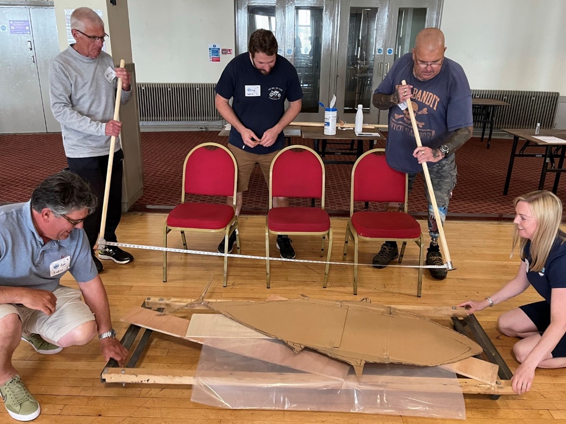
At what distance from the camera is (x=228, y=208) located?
3.14 metres

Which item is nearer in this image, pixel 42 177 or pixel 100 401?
pixel 100 401

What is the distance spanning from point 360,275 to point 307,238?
2.35ft

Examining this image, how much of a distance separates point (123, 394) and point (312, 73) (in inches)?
292

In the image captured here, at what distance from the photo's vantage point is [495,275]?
10.7 feet

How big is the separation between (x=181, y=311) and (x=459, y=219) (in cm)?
288

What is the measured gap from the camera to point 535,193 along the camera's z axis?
2.05m

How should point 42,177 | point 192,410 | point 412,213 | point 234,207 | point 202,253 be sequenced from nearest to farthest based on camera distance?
1. point 192,410
2. point 202,253
3. point 234,207
4. point 412,213
5. point 42,177

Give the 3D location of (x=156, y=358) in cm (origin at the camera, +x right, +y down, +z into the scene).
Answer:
(-65, 75, 231)

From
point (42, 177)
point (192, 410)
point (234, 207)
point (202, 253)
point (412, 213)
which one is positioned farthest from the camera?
point (42, 177)

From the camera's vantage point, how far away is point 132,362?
7.11 ft

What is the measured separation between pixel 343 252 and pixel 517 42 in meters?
6.60

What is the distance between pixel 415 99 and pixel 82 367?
2527mm

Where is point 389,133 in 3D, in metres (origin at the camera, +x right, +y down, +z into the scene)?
(0.76, -0.56, 3.20)

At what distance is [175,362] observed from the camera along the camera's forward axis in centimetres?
229

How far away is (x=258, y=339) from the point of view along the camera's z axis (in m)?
2.20

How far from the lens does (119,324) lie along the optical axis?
8.46 feet

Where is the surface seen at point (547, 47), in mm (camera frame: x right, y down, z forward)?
(4644, -2901, 7897)

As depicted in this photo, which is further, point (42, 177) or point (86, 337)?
point (42, 177)

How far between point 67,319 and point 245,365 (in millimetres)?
843

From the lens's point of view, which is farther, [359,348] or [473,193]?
[473,193]

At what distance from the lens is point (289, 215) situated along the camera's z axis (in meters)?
3.04

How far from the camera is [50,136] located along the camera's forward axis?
7.64 meters
